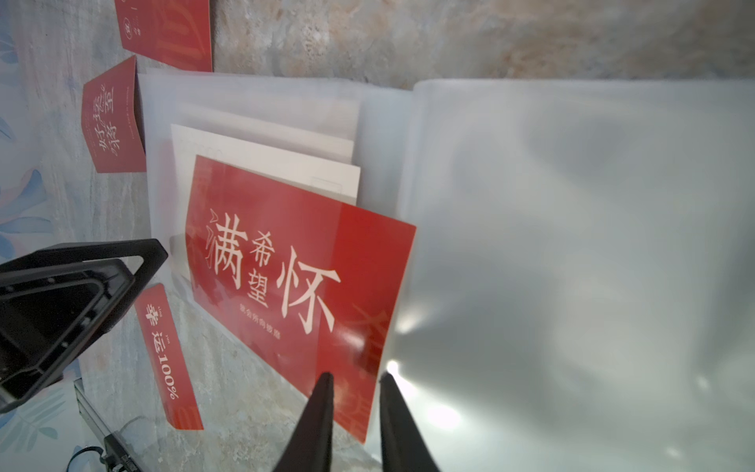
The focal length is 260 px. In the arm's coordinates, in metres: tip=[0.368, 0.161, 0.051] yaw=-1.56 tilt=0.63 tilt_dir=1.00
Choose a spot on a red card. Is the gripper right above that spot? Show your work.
Red card: at (297, 261)
Going straight down, the gripper lands at: (382, 363)
Error right in the image: about -0.043 m
Error up in the image: about 0.036 m
Image right, in the arm's axes = (cos(yaw), sin(yaw)) = (cos(-1.56), sin(-1.56)) = (0.011, -1.000)
Image up, in the arm's axes = (-sin(yaw), cos(yaw)) = (1.000, 0.011)
Move = error right * image right + error up * image up = -0.043 * (0.011, -1.000) + 0.036 * (1.000, 0.011) = (0.036, 0.043) m
New position = tip + move = (0.368, 0.161) + (0.036, 0.043) = (0.404, 0.204) m
Length of the move = sqrt(0.036^2 + 0.043^2) = 0.056 m
Lined up (within 0.02 m)? 0.056 >= 0.02, so no
